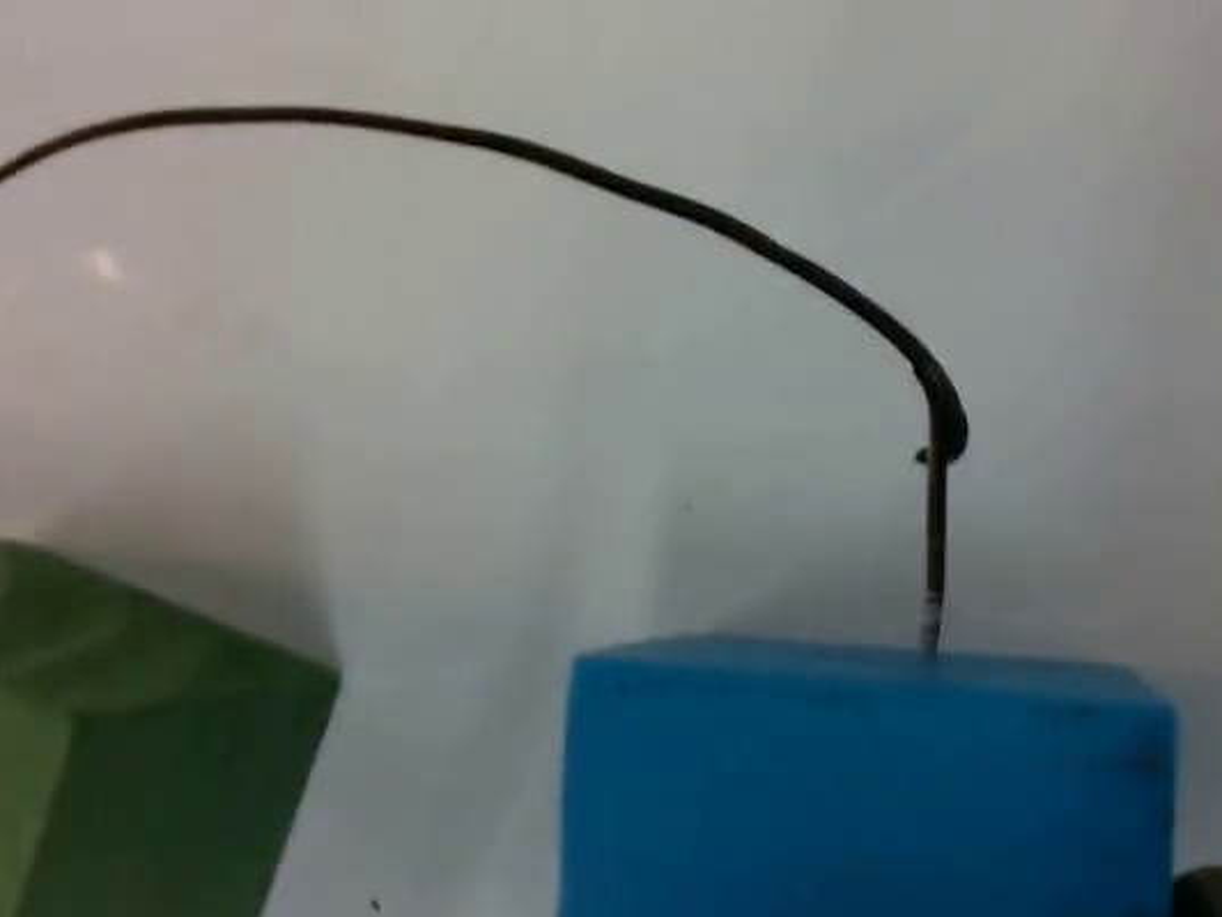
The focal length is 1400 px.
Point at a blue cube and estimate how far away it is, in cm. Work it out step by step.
Pixel: (867, 874)
Edges: (565, 866), (1168, 894)
Apparent span = sqrt((1168 - 565)^2 + (894 - 866)^2) = 604 px
Actual span: about 4.8 cm
Distance from the camera = focal length * actual span / apparent span = 1400 * 4.8 / 604 = 11.1 cm
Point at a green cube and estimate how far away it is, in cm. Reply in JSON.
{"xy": [159, 734], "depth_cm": 14.4}
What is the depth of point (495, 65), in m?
0.174
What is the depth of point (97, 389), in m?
0.183
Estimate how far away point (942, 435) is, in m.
0.163
